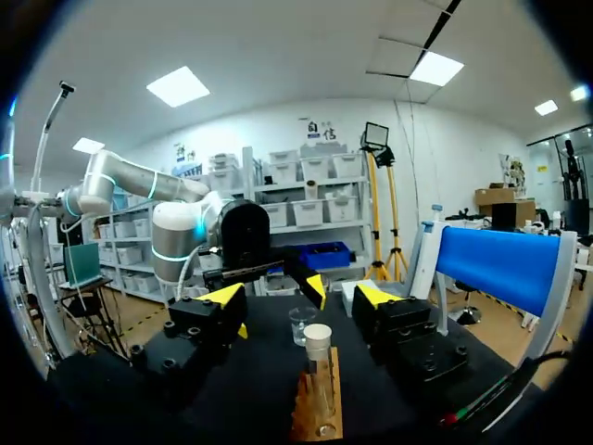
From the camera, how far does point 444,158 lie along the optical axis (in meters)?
2.27

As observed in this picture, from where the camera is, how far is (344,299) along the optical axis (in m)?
0.58

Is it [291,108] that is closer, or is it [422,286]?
[422,286]

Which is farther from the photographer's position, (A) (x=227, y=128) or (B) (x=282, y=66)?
(A) (x=227, y=128)

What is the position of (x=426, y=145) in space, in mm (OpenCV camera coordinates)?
(1838, -1050, 2286)

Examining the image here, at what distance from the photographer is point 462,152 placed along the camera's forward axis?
7.331ft

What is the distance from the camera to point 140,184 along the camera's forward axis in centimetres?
47.1

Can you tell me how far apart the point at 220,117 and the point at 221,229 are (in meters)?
2.87

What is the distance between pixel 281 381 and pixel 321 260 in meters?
1.52

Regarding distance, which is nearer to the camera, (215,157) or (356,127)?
(215,157)

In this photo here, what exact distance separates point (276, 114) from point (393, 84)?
5.406 ft

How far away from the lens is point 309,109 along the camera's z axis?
7.750ft

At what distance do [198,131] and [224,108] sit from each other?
0.56 metres

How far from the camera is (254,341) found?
1.363ft

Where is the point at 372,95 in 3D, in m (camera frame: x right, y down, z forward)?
(1.023, -1.716, 2.254)

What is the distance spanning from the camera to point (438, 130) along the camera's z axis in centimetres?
226.5

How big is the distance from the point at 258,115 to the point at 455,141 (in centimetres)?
309.4

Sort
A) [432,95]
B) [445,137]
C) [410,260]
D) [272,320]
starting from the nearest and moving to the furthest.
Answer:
1. [410,260]
2. [272,320]
3. [432,95]
4. [445,137]

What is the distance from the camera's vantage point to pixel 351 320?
0.48 m

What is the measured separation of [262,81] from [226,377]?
8.180 feet

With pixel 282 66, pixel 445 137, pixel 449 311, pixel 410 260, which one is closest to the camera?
pixel 410 260

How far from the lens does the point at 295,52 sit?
1.41 meters

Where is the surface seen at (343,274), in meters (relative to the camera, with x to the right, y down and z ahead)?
(0.498, 0.675, 2.188)
